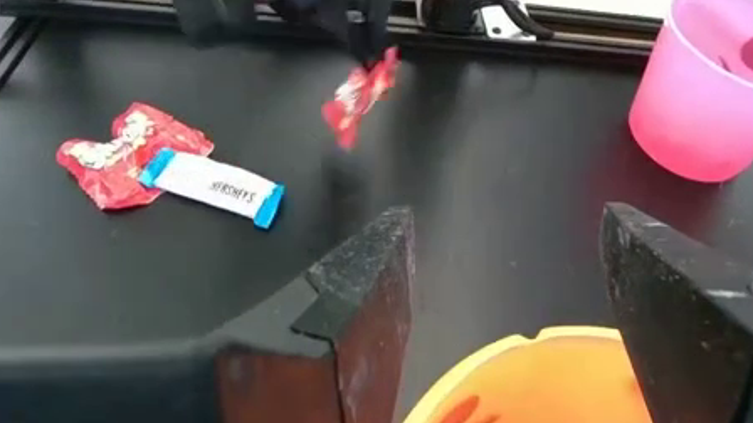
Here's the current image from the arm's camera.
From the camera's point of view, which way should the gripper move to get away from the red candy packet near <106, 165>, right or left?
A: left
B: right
B

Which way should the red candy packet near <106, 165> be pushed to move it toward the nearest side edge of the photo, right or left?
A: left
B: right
A

